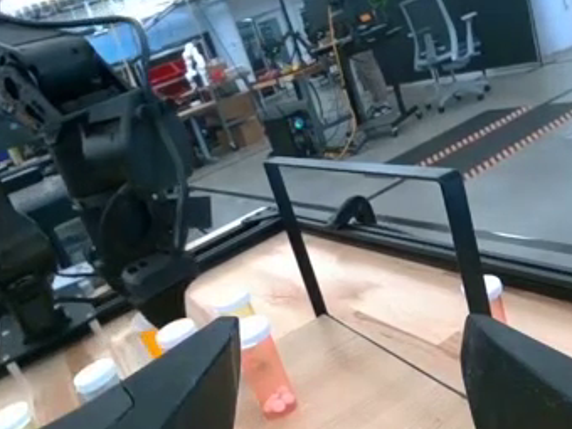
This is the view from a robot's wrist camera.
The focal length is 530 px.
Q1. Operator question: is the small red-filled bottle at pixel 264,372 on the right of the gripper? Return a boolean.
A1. False

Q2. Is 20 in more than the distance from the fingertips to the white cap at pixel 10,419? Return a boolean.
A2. True

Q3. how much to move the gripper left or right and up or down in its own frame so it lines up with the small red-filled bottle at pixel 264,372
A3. You'd move 1.2 in left and 5.7 in down.

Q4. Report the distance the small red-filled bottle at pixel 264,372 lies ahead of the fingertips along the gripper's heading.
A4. Roughly 7.9 in ahead of the tips.

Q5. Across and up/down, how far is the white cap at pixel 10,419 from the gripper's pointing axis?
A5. Go 7.8 in left and 6.9 in down.

